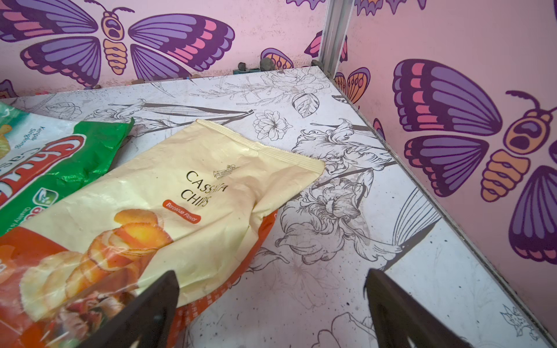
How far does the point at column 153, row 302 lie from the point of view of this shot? Around 3.0 inches.
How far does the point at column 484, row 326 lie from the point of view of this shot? Around 5.9 inches.
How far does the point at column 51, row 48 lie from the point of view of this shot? Around 12.4 inches.
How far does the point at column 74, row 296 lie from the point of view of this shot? Around 5.3 inches.
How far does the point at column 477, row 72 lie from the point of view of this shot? Around 8.0 inches.
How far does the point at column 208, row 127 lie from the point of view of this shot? Around 10.7 inches.
